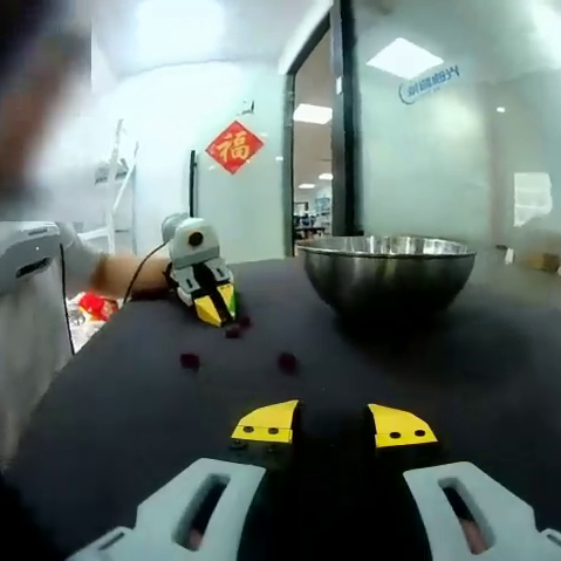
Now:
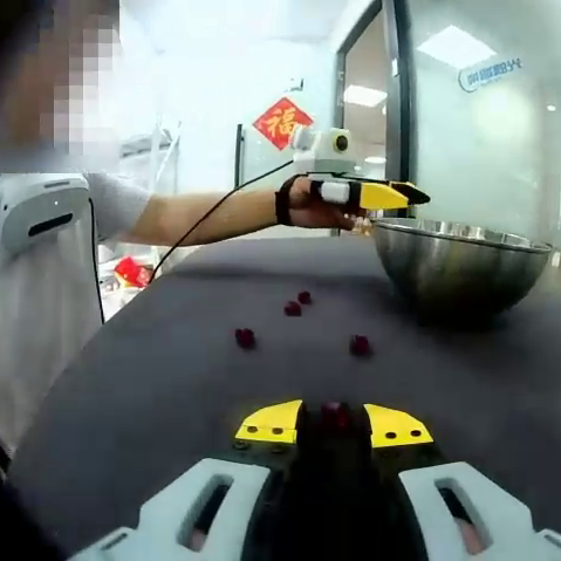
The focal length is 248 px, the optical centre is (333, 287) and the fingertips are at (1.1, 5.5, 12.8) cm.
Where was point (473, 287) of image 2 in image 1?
[401, 296]
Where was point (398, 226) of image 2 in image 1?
[320, 249]
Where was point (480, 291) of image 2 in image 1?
[410, 298]
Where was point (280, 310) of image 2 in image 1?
[222, 334]
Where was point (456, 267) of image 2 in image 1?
[379, 280]
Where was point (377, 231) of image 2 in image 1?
[303, 254]
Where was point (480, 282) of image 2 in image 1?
[407, 291]
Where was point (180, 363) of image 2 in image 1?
[137, 387]
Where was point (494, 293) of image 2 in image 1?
[425, 298]
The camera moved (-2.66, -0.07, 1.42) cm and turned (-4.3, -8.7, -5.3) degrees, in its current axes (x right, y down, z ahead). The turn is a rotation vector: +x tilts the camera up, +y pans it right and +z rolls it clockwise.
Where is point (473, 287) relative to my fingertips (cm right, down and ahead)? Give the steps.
Match in image 1: (401, 296)
Lens distortion: too large to triangulate
Estimated depth: about 16.9 cm
Right of the camera: about 10.8 cm
Down from the camera: about 0.0 cm
Offset = (right, down, depth) - fingertips = (10.8, 0.0, 16.9) - (1.1, 5.5, 12.8) = (9.7, -5.5, 4.1) cm
Would closing now pinch that exact spot? no
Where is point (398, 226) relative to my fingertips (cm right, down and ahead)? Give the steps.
Match in image 1: (320, 249)
Lens distortion: too large to triangulate
Estimated depth: about 18.9 cm
Right of the camera: about 5.2 cm
Down from the camera: about -4.9 cm
Offset = (right, down, depth) - fingertips = (5.2, -4.9, 18.9) - (1.1, 5.5, 12.8) = (4.1, -10.4, 6.1) cm
Would closing now pinch that exact spot? no
